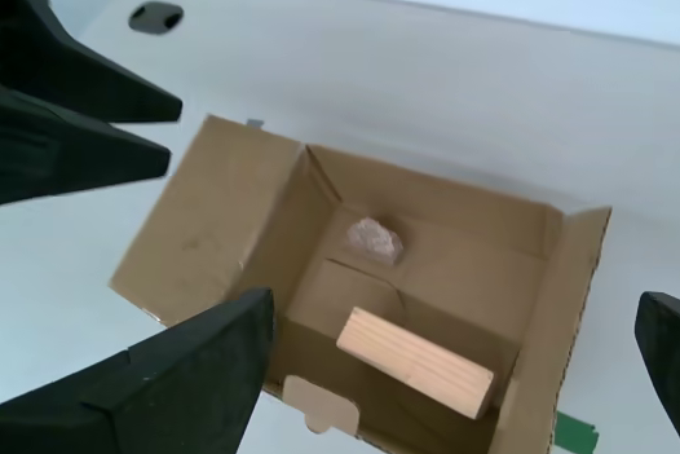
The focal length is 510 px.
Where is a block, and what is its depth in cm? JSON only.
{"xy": [432, 369], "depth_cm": 37.8}
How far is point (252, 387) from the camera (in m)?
0.10
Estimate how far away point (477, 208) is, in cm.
43.0
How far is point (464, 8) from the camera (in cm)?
62.5
